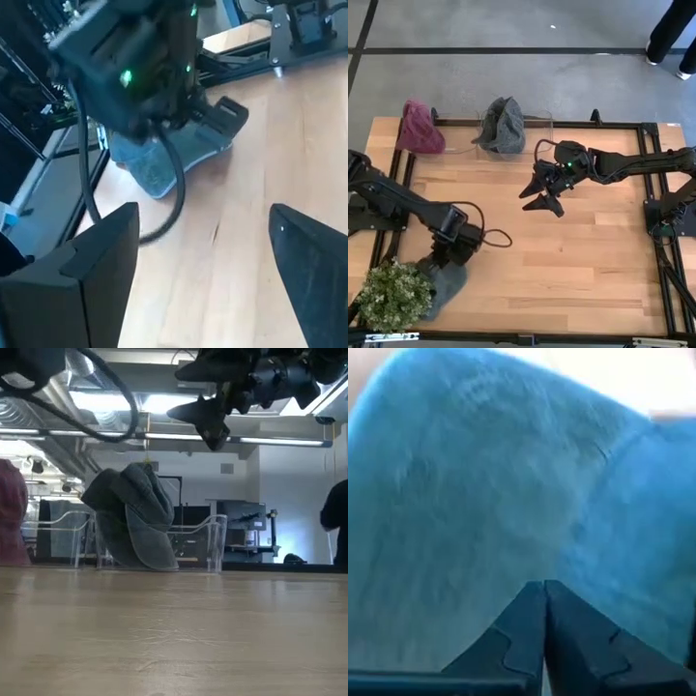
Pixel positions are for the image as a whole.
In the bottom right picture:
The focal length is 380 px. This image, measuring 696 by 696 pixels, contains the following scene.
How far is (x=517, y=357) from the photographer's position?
6.15 inches

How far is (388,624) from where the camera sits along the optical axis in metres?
0.144

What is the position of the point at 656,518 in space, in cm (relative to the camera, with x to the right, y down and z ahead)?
(6.3, -0.2, 18.0)

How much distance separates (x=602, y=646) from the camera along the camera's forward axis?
6.7 centimetres

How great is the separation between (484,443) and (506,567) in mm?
54

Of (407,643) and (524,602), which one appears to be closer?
(524,602)

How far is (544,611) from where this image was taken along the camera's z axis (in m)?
0.085

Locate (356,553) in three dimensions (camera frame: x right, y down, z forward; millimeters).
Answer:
(-61, 12, 135)

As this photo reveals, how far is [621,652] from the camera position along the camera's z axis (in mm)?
65

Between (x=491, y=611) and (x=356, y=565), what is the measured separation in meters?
0.061

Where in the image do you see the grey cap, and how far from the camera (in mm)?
[510, 552], 167 mm

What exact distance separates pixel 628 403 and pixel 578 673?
0.176 metres

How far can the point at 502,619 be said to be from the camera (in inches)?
3.00

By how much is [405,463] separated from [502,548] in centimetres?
5.5

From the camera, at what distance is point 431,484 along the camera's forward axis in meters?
0.146

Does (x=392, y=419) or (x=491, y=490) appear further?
(x=491, y=490)

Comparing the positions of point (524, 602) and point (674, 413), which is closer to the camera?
point (524, 602)

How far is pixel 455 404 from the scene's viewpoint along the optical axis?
145 mm
